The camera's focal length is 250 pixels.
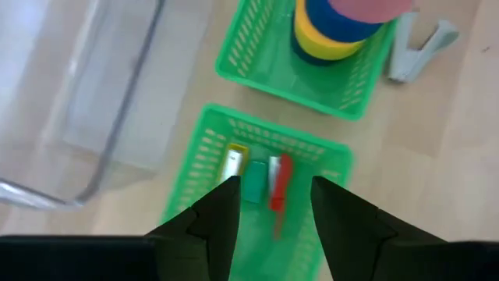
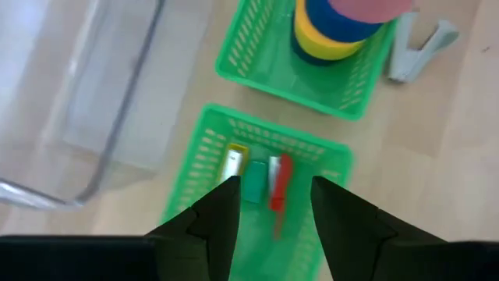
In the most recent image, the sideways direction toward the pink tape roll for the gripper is right.
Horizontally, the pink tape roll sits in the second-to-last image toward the right.
